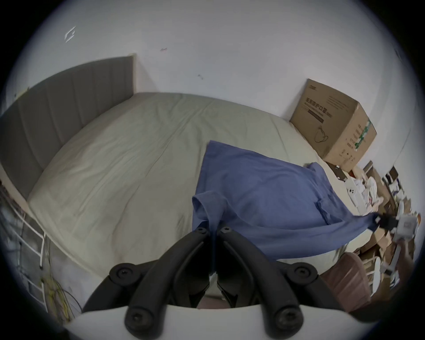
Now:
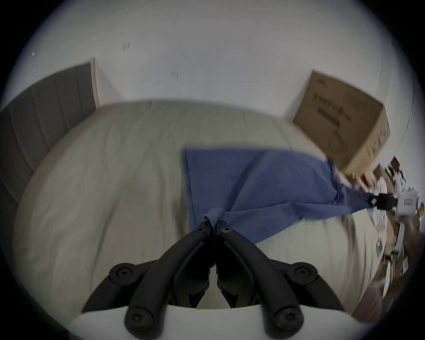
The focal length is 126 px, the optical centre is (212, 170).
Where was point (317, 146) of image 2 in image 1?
[304, 138]
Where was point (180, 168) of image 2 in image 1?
[210, 128]
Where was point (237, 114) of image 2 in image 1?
[243, 109]
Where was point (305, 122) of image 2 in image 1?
[298, 120]
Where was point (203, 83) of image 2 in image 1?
[221, 85]
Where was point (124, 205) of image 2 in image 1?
[182, 137]
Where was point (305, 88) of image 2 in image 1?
[300, 94]
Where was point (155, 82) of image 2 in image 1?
[185, 81]
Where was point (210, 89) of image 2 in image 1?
[226, 90]
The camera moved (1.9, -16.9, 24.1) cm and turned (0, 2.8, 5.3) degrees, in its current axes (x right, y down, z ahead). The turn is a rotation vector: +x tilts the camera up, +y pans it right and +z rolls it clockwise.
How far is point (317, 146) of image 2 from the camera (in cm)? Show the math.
Same point in image 1: (304, 138)
Lens distortion: too large to triangulate
Depth ≈ 58.9 cm
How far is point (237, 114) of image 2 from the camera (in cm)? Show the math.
Same point in image 1: (243, 109)
Lens distortion: too large to triangulate
Depth ≈ 60.0 cm
